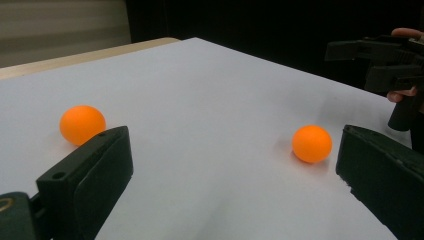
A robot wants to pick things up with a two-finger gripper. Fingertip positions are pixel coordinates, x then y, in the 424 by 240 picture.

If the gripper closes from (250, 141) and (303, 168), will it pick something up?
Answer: No

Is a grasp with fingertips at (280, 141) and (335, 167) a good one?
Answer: Yes

